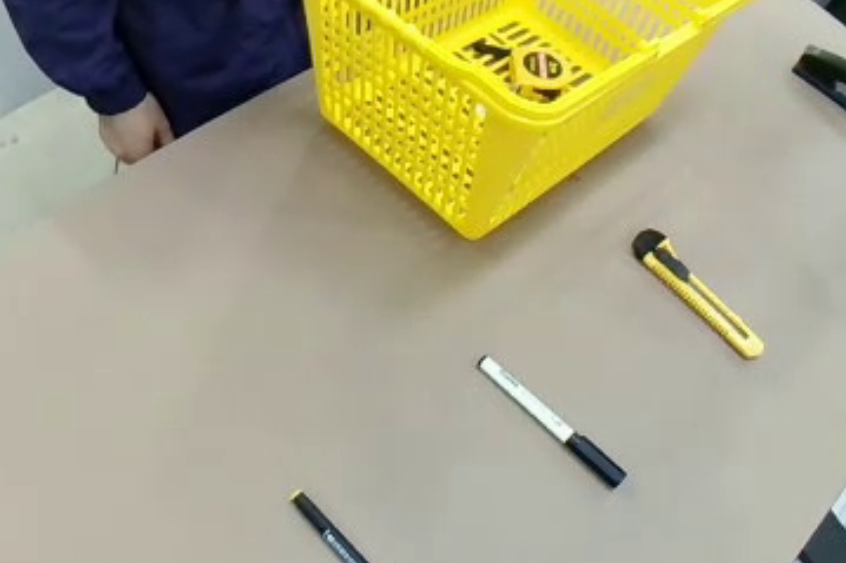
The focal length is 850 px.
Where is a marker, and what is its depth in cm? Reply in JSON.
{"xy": [578, 444], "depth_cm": 60.4}
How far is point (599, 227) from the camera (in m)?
0.710
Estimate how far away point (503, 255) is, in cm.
68.2
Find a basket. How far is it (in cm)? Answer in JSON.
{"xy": [510, 8], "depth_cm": 81.2}
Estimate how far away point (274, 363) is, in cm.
61.2
